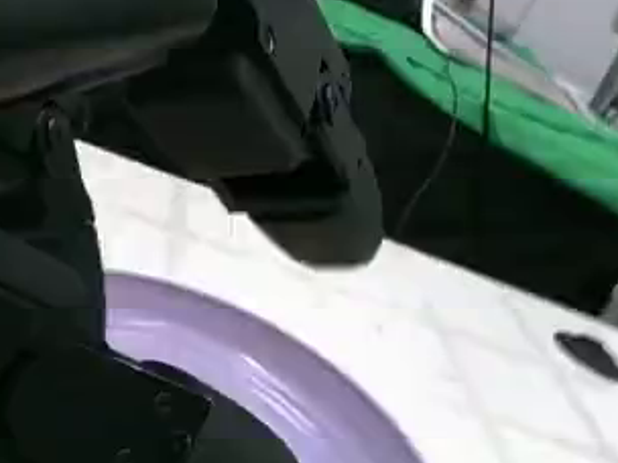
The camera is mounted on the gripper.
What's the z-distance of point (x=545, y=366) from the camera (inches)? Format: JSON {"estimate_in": 21.4}
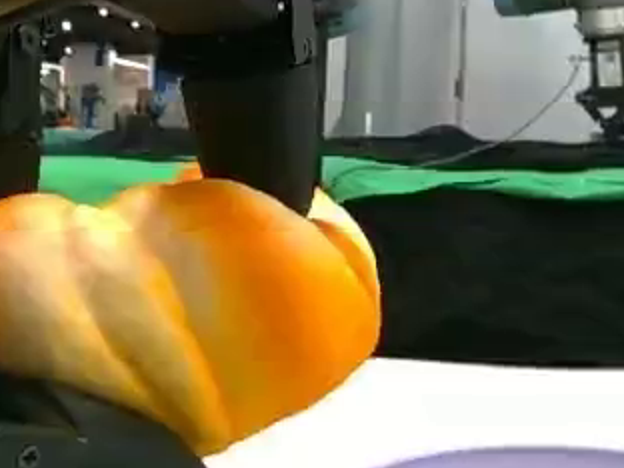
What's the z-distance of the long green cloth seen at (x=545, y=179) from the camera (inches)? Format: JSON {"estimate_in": 32.5}
